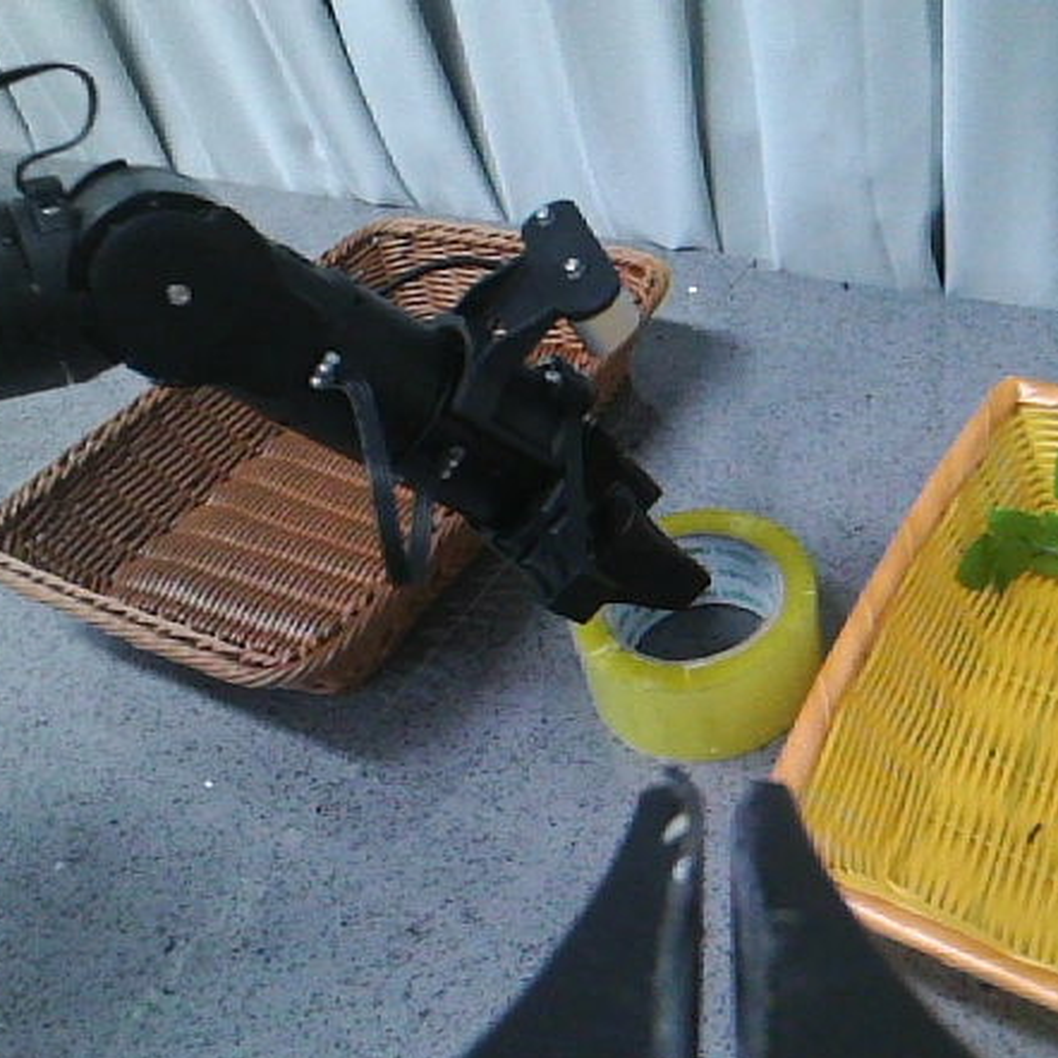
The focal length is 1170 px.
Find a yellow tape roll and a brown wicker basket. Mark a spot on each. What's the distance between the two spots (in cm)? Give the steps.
Yellow tape roll: at (721, 704), depth: about 49.0 cm
Brown wicker basket: at (195, 527), depth: about 65.4 cm
Offset in the image plane: about 29.9 cm
Depth offset = 65.4 - 49.0 = 16.4 cm
Distance = sqrt(offset in the image plane^2 + depth offset^2) = sqrt(29.9^2 + 16.4^2) = 34.1 cm
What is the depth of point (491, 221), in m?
0.884
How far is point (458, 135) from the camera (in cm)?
83.2
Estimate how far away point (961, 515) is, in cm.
51.7
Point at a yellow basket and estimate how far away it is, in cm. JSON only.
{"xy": [1040, 812], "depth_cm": 45.7}
